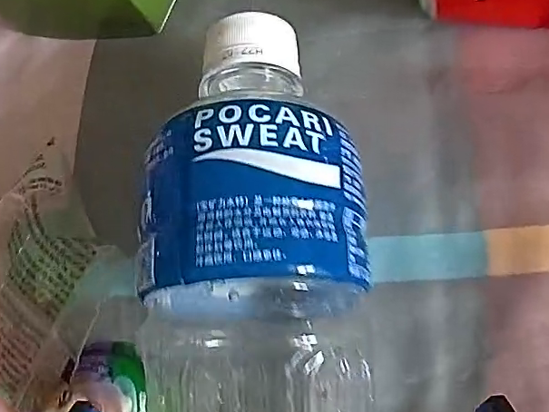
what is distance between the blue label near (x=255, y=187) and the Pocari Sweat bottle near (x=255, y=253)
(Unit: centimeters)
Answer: ~1.6 centimeters
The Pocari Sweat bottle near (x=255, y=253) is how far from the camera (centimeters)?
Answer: It's 12.4 centimeters away.
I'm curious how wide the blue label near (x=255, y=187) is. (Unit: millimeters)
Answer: 56 millimeters or so.
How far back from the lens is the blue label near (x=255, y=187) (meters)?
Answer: The depth is 0.128 meters.
